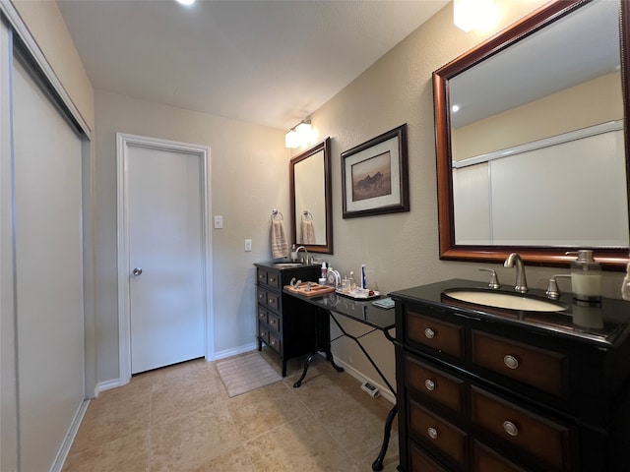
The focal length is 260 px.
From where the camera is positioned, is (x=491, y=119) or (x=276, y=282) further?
(x=276, y=282)

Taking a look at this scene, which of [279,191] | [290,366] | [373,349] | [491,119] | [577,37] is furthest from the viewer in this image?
[279,191]

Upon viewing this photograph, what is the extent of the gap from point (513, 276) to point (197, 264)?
2533 millimetres

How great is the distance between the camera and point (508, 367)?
0.80m

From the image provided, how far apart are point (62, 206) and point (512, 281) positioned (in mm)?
2532

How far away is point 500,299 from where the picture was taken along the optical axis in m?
1.13

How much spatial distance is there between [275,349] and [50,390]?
1460 millimetres

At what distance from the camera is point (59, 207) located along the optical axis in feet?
4.96

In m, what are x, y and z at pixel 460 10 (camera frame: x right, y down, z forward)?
(0.70, -1.09, 1.23)

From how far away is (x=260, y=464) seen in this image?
137cm

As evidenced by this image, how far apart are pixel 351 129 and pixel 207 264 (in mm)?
1851

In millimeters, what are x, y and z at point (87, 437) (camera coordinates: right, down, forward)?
(-1415, 1250, 1584)

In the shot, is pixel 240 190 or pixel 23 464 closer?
pixel 23 464

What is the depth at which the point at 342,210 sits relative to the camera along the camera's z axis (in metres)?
2.23

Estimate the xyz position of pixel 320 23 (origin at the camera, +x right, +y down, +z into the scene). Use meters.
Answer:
(0.03, -1.27, 1.52)

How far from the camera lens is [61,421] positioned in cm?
145

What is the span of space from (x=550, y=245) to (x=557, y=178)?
285 millimetres

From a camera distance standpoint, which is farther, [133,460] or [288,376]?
[288,376]

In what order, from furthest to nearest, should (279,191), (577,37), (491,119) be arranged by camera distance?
(279,191)
(491,119)
(577,37)

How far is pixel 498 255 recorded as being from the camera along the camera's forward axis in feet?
4.06

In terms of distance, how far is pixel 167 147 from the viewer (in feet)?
7.84

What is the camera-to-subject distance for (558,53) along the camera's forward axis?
1.07 meters

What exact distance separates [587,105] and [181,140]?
2780mm
